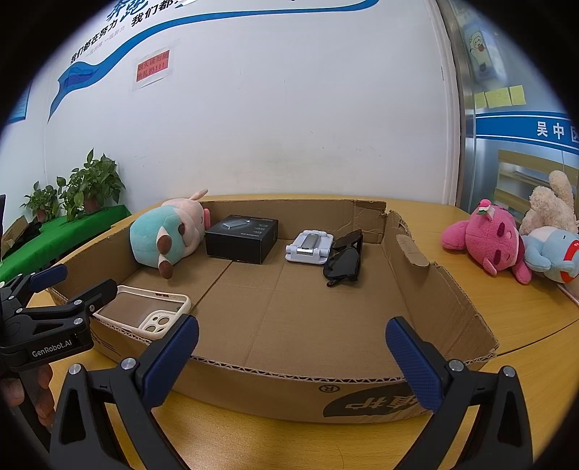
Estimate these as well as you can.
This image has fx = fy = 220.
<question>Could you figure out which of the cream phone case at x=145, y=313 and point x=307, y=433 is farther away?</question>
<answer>The cream phone case at x=145, y=313 is deeper.</answer>
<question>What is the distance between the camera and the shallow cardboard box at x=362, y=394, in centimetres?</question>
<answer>It's roughly 9.4 cm from the lens.</answer>
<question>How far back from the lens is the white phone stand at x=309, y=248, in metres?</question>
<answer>Roughly 0.336 m.</answer>
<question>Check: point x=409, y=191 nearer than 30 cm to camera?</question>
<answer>no</answer>
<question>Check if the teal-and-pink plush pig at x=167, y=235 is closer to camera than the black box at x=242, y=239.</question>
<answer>yes</answer>
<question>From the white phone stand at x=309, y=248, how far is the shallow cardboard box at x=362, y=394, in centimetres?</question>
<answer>approx 25.4 cm</answer>
